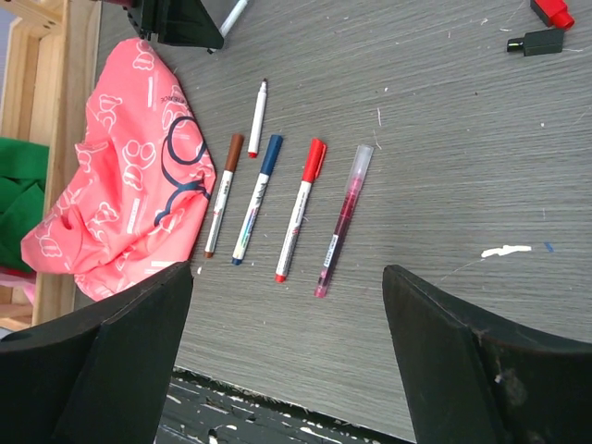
> In this photo, which edge of the black cap @ (541, 42) faces toward the red cap @ (317, 152): left or right?
[A] left
[B] right
A
> Scanning the photo from its right edge to its left, does the centre come before or after the black cap @ (541, 42)?
[A] before
[B] after
B
